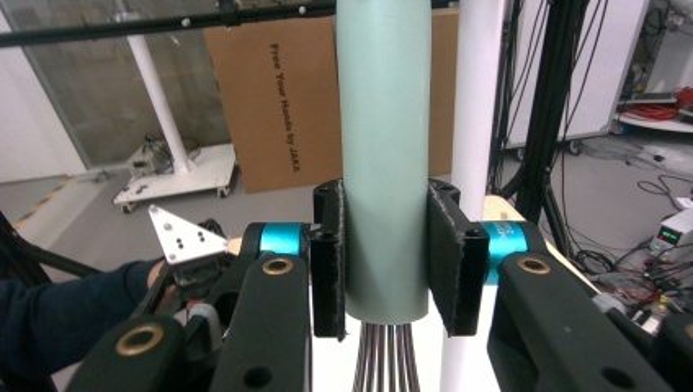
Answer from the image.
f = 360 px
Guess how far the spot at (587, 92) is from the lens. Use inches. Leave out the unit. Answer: 83.8
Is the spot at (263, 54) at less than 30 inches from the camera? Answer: No
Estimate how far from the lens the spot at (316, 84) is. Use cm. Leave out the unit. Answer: 190.1
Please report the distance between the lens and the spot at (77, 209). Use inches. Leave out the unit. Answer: 87.1
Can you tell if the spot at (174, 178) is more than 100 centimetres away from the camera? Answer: Yes
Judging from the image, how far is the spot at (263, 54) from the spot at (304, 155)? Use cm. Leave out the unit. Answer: 59.2
